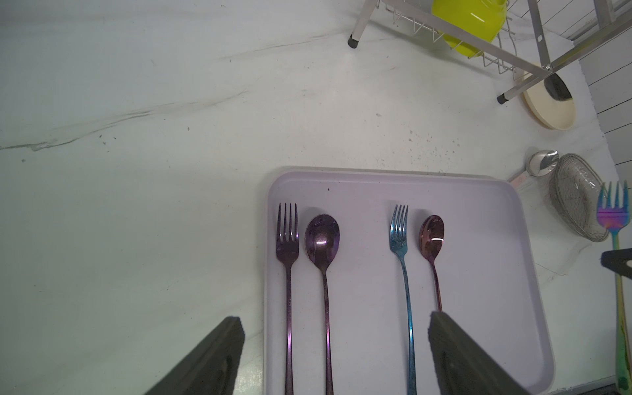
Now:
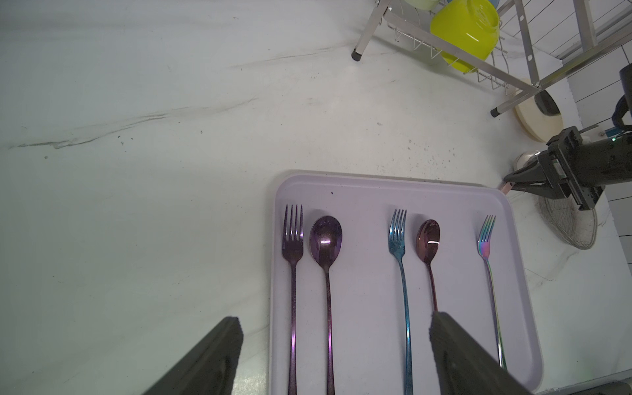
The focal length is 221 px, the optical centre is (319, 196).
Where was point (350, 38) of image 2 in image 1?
[345, 24]
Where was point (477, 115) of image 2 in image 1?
[483, 103]
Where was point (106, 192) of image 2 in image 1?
[88, 196]
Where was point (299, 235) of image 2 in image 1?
[294, 235]
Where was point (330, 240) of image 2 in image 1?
[326, 240]
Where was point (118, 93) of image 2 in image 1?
[99, 91]
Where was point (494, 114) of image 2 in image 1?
[501, 100]
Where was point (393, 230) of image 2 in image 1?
[394, 227]
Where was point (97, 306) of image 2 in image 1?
[81, 315]
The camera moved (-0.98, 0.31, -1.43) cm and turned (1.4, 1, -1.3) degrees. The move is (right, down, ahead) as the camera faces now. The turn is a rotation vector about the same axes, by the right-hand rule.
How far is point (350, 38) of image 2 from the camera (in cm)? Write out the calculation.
Match in image 1: (345, 24)
Lens distortion: small, but non-square pixels can throw off triangulation
Depth ≈ 36.7 cm
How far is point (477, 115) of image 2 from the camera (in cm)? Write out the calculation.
Match in image 1: (483, 103)
Lens distortion: small
Corrected for the turn = (483, 103) rotated by (-1.4, -1, 1.3) degrees = (478, 114)
Parallax in x = 478 - 477 = 1 px, too small to triangulate
Depth ≈ 42.9 cm
